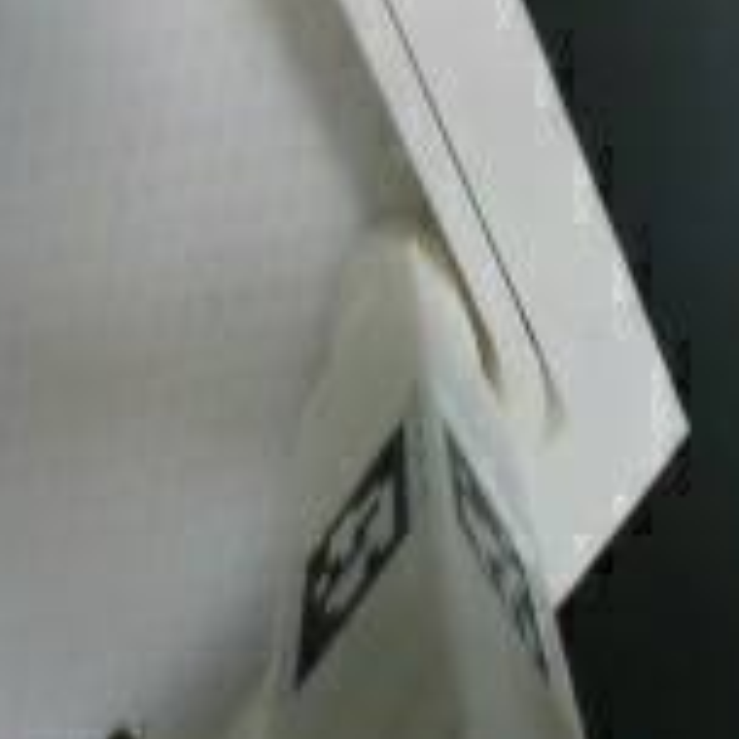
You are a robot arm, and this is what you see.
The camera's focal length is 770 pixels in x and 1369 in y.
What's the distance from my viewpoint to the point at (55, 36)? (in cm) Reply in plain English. Close to 17.4cm.
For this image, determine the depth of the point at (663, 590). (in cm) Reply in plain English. Estimated at 21.2cm.
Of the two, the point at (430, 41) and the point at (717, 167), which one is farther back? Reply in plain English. The point at (717, 167), it's more distant.
